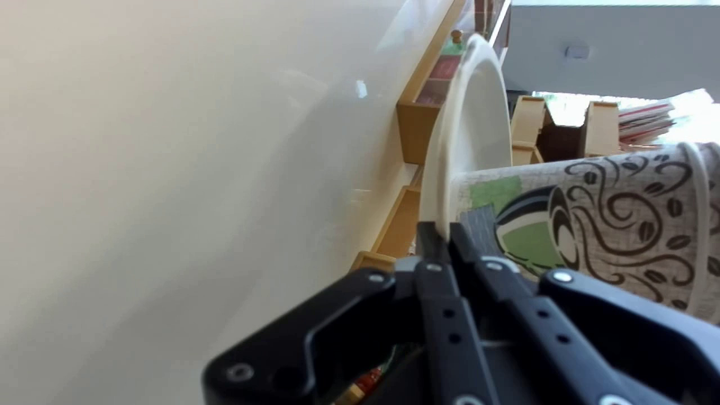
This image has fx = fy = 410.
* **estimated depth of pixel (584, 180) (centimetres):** 19.1
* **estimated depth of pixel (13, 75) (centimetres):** 16.6
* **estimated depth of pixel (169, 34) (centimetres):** 22.5
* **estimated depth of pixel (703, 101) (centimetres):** 69.5
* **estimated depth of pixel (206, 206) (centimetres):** 27.0
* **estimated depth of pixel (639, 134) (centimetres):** 73.5
